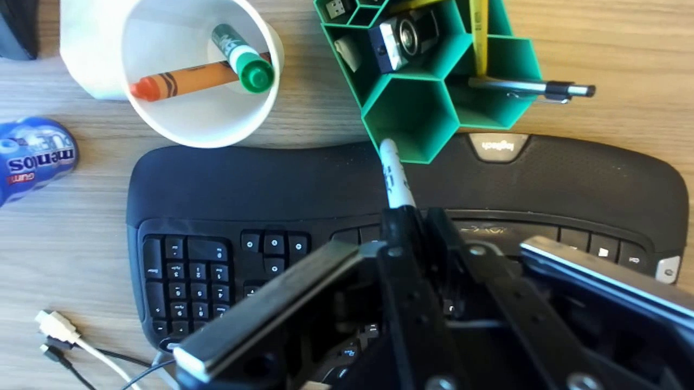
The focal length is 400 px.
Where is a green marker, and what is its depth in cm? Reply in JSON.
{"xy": [254, 69], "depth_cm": 20.8}
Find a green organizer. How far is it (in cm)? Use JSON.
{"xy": [418, 106], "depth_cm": 29.1}
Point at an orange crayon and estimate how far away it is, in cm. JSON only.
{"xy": [162, 85], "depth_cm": 22.6}
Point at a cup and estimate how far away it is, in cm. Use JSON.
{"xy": [208, 118], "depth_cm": 25.0}
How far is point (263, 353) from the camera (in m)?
0.086
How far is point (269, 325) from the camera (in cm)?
9.3
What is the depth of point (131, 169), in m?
0.356
